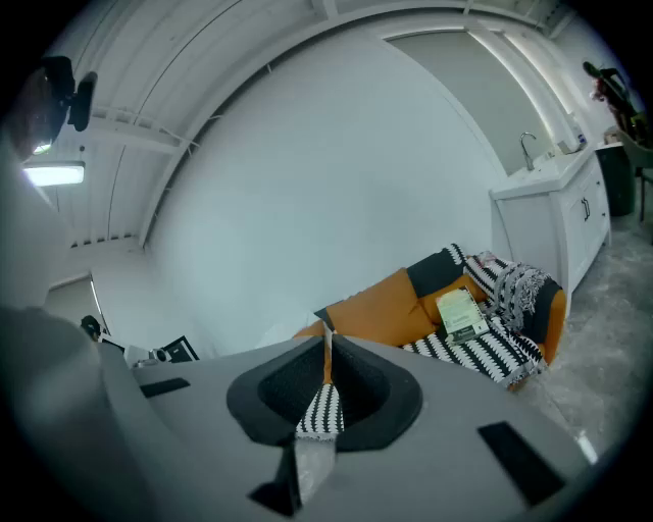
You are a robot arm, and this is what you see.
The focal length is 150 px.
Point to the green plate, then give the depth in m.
I'd need a view that shows the green plate, and this one doesn't.
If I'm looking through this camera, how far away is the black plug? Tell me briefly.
I can't see the black plug here.
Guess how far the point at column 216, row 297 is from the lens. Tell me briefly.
Approximately 1.36 m.
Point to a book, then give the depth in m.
column 462, row 314, 0.53 m
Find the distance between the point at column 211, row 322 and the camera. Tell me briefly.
I'd say 1.47 m.
